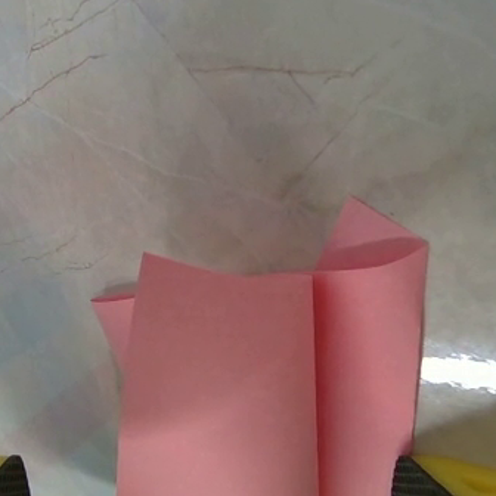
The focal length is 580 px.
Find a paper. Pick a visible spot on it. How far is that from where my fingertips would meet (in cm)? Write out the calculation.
Where the fingertips would meet: pixel (211, 483), depth ≈ 9.3 cm
Paper: pixel (362, 337), depth ≈ 8.3 cm
Forward = object depth - fingertip depth = 8.3 - 9.3 = -1.0 cm
Right of the fingertips ≈ 2.1 cm
Down from the fingertips ≈ -2.5 cm
Total distance = √(forward² + right² + down²) = √((-1.0)² + 2.1² + (-2.5)²) = 3.4 cm
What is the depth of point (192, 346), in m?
0.091
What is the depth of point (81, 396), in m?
0.157
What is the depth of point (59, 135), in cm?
11.4
